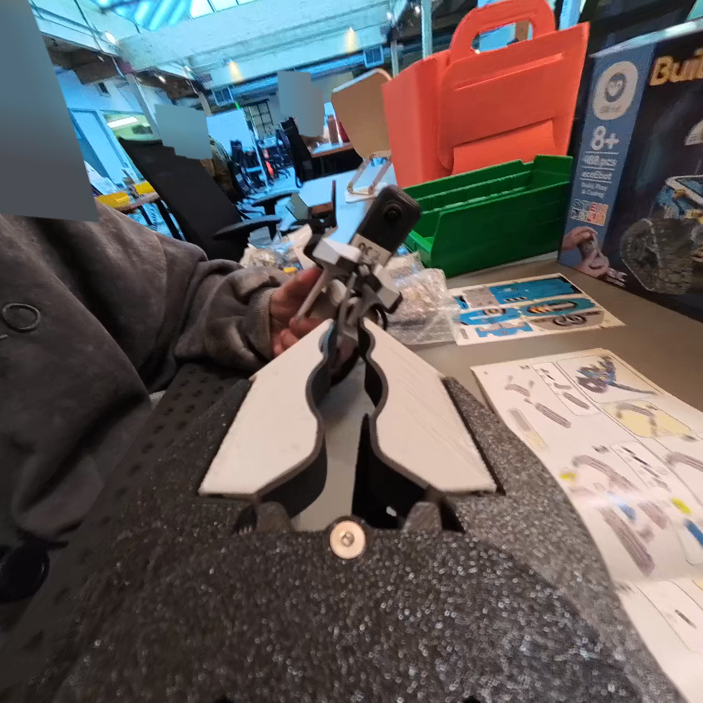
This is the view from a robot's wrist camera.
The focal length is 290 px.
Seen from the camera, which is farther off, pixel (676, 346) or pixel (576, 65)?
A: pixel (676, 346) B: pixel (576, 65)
B: pixel (576, 65)

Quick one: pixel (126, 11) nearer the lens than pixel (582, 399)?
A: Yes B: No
B: No

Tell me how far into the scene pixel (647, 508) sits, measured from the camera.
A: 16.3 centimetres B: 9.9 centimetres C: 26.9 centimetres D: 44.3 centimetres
A: 16.3 centimetres

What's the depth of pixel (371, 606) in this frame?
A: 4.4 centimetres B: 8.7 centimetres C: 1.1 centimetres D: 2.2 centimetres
A: 4.4 centimetres

